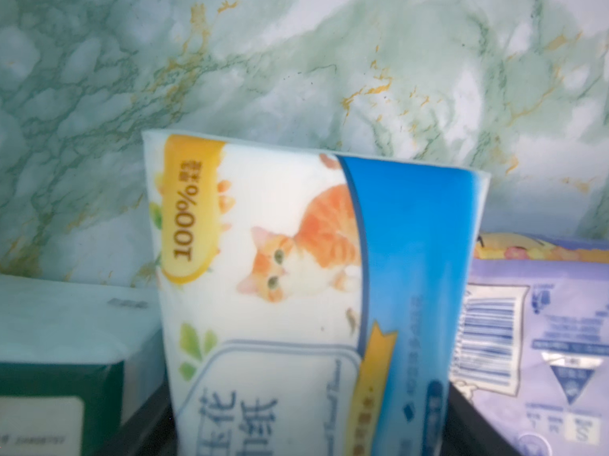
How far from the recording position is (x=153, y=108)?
12.1 centimetres

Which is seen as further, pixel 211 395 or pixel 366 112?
pixel 366 112

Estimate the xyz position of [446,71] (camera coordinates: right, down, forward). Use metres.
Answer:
(0.071, -0.073, 0.130)

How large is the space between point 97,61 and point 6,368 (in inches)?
4.57

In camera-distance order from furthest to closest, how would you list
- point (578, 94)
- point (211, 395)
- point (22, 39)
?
point (578, 94)
point (22, 39)
point (211, 395)

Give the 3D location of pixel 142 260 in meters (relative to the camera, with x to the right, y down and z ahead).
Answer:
(-0.079, 0.015, 0.131)

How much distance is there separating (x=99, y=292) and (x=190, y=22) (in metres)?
0.123

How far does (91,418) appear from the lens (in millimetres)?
79

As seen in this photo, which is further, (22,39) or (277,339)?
(22,39)

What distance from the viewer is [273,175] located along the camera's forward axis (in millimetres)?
64

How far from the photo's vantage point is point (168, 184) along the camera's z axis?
0.204 feet

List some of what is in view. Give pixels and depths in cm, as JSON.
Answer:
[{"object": "green-labelled pack", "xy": [10, 337], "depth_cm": 8.4}, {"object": "blue-and-white cat-print pack", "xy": [299, 275], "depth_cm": 6.5}]

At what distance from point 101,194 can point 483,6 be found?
0.671ft

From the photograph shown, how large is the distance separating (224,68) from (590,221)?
0.675ft

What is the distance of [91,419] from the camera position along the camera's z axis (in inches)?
3.13

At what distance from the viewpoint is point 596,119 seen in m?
0.139

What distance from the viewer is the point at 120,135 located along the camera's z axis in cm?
12.2

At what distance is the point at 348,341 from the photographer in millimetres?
66
